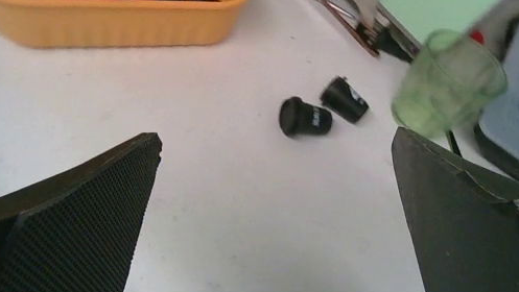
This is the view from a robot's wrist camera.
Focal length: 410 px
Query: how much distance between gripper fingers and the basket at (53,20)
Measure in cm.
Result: 27
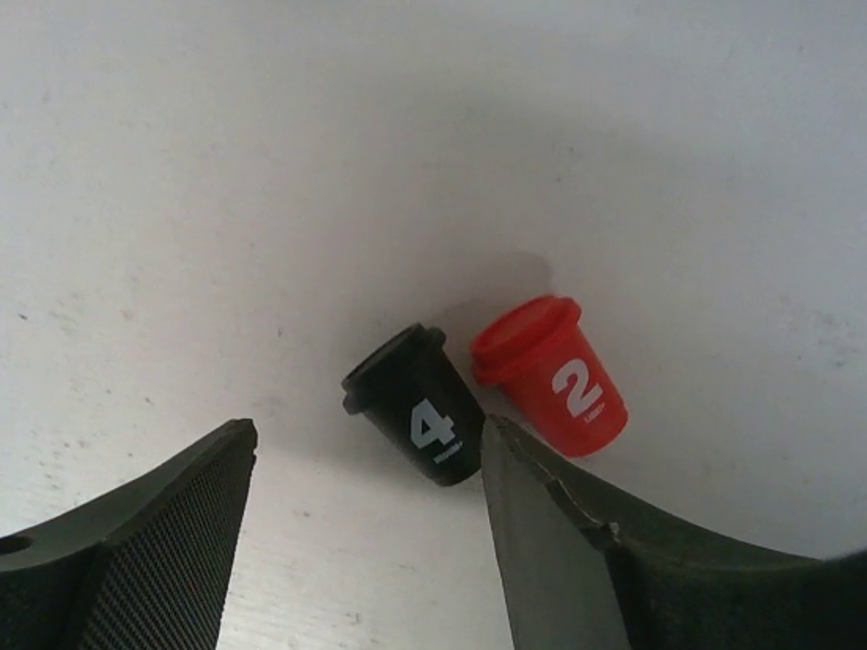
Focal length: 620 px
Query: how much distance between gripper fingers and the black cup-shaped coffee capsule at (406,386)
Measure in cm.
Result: 3
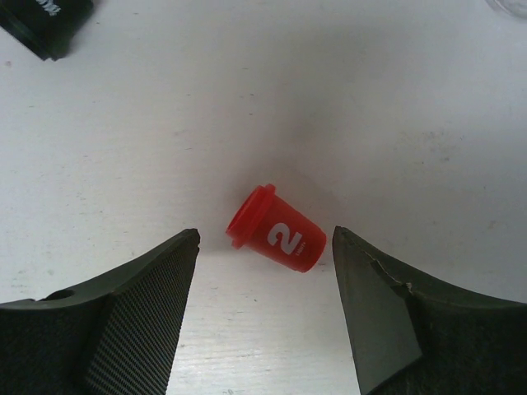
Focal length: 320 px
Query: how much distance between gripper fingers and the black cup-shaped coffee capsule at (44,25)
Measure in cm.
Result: 15
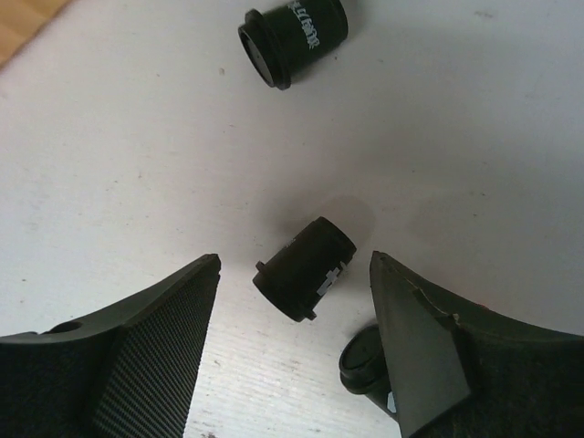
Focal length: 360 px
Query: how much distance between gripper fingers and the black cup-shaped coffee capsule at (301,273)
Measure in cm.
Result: 1
